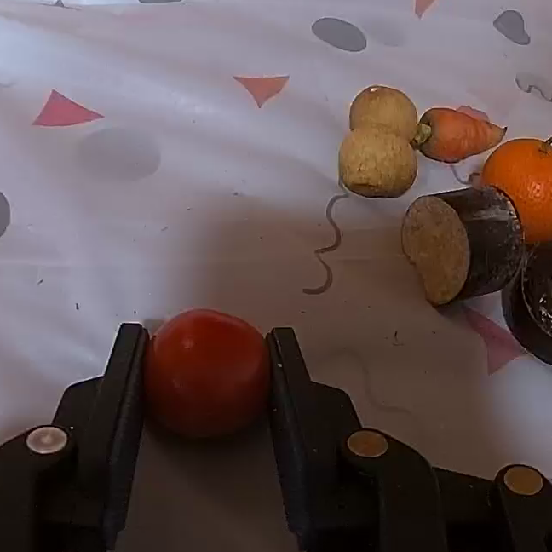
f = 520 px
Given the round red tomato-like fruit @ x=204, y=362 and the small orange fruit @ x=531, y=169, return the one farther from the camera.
The small orange fruit.
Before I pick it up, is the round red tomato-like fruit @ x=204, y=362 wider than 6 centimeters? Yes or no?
No.
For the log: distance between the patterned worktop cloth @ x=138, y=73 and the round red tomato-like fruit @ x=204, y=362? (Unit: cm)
Approximately 14.1 centimeters.
